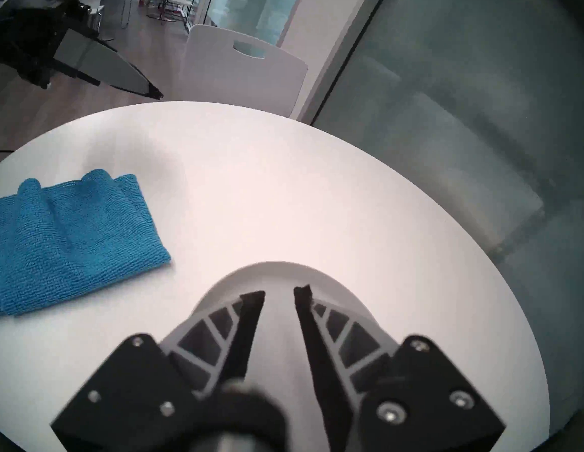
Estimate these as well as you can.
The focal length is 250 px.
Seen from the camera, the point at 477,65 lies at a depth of 23.9 in.
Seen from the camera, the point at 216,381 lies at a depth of 2.4 in.
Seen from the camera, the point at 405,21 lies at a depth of 29.9 in.
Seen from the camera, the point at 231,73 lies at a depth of 32.3 in.
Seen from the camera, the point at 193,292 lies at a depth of 7.7 in.
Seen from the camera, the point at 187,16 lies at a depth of 139.7 in.
